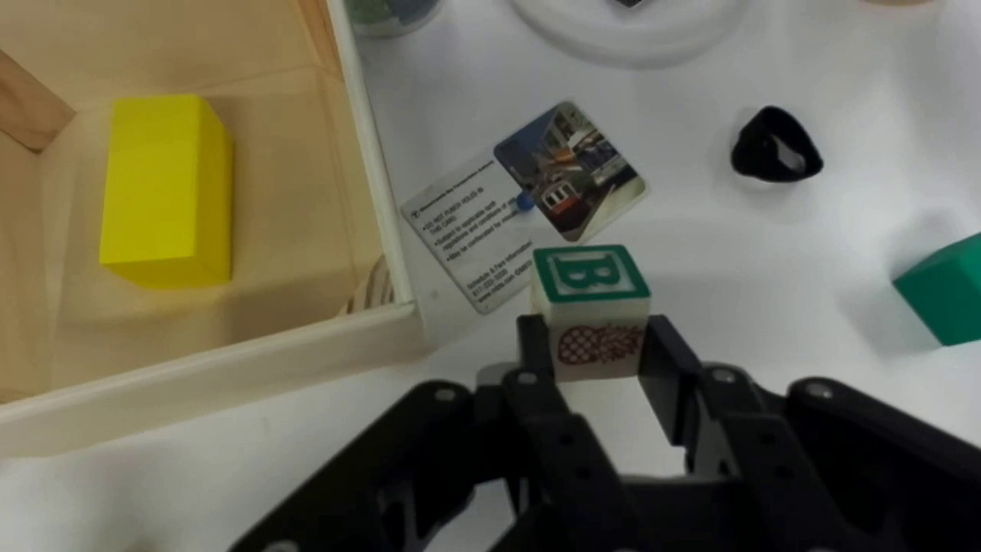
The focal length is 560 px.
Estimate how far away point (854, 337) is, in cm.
21.1
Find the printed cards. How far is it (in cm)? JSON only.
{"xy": [569, 170], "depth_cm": 22.6}
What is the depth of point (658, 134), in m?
0.23
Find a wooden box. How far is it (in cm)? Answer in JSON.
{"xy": [221, 375], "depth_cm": 14.9}
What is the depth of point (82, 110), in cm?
22.3
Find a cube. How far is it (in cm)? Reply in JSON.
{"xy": [590, 310], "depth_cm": 15.6}
